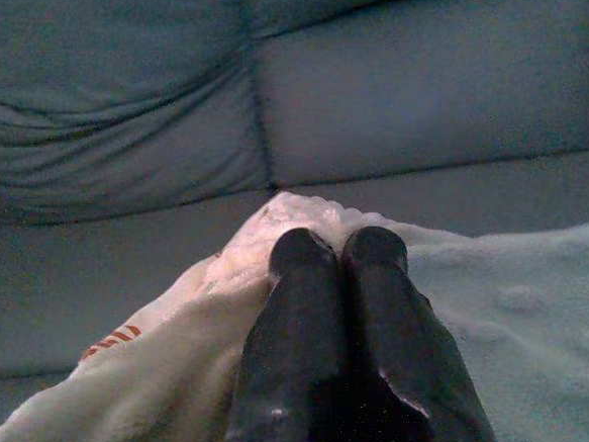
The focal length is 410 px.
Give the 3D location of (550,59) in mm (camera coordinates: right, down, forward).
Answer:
(364, -231, 572)

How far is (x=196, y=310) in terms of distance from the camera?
91 mm

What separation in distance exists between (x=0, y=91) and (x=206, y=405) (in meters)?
0.711

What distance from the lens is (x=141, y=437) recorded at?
6.5 cm

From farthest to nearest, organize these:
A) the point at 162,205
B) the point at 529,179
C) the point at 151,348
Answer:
the point at 162,205
the point at 529,179
the point at 151,348

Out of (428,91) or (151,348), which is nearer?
(151,348)

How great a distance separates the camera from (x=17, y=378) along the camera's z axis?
1.461 feet

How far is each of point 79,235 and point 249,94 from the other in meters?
0.343

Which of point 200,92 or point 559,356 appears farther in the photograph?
point 200,92

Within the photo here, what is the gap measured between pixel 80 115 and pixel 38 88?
2.51 inches

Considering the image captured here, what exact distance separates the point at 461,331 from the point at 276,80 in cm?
60.7

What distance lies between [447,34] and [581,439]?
2.024 ft

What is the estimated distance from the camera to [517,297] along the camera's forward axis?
0.334ft

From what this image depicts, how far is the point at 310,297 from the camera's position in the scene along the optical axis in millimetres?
68

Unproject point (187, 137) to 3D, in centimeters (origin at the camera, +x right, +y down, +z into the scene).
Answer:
(-16.6, -13.0, 64.4)

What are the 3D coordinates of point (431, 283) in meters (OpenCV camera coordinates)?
(0.035, 0.016, 0.103)

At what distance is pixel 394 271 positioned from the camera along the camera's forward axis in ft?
0.249

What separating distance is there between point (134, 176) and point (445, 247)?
0.612 metres

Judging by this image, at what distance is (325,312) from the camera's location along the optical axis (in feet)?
0.213

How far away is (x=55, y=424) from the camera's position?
2.47 inches

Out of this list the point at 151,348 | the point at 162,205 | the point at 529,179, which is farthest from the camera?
the point at 162,205

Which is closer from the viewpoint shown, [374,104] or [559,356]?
[559,356]

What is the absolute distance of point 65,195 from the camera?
0.659 metres
